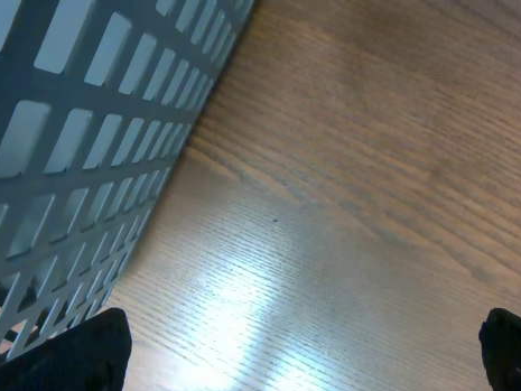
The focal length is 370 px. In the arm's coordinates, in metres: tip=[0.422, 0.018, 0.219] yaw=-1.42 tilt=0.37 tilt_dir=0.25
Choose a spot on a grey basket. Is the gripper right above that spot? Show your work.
Grey basket: pixel (78, 77)
Spot straight below the gripper: (310, 218)
Error right in the image ~ -0.077 m
Error up in the image ~ 0.073 m
Image right, in the arm's axes = (cos(yaw), sin(yaw)) = (cos(-1.42), sin(-1.42)) = (0.150, -0.989)
Image up, in the arm's axes = (-sin(yaw), cos(yaw)) = (0.989, 0.150)
Move = error right * image right + error up * image up = -0.077 * (0.150, -0.989) + 0.073 * (0.989, 0.150) = (0.061, 0.087) m
Goal = tip + move = (0.422, 0.018) + (0.061, 0.087) = (0.483, 0.105) m
Length of the move = sqrt(0.061**2 + 0.087**2) = 0.106 m
Lined up (within 0.02 m)? 0.106 >= 0.02, so no
